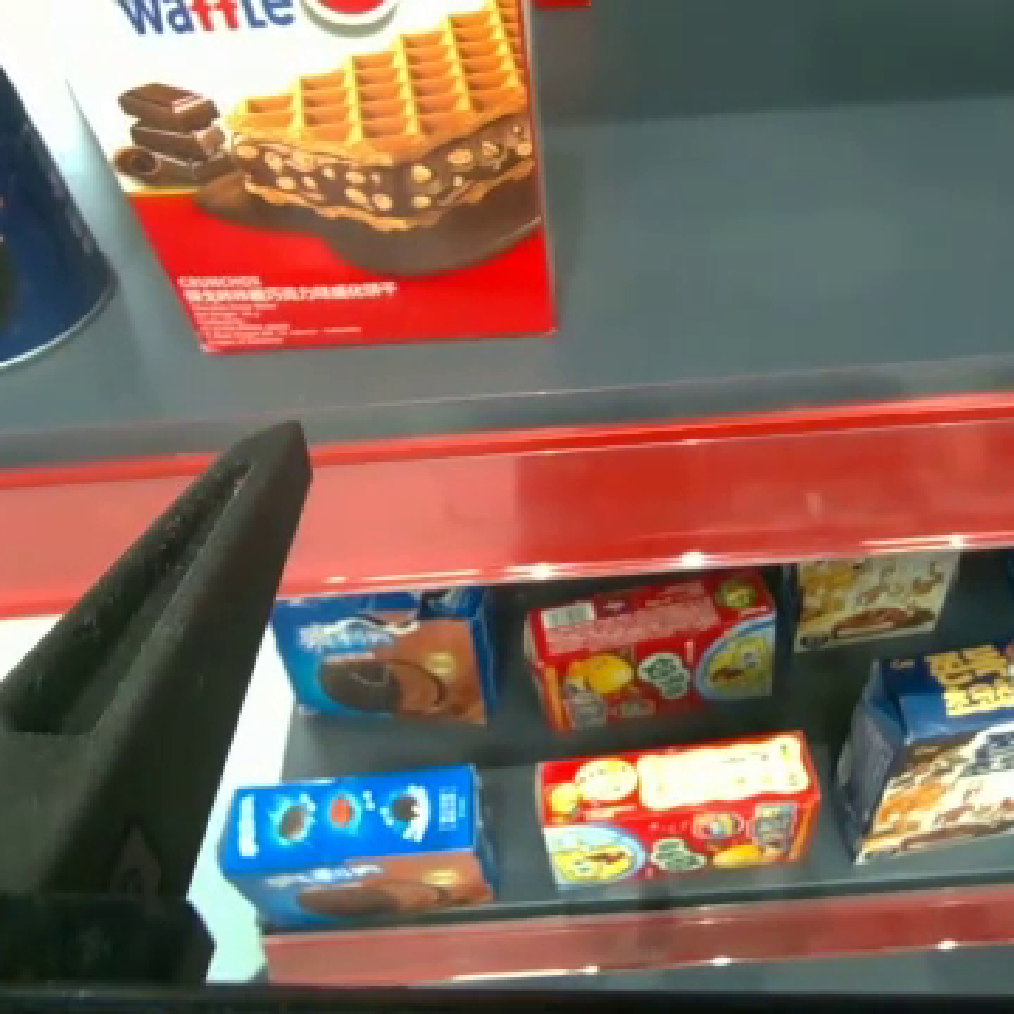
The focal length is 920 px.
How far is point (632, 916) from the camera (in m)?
0.547
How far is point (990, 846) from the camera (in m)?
0.552
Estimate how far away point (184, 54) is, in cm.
17.9
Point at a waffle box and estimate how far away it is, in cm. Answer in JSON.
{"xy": [314, 125], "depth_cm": 19.2}
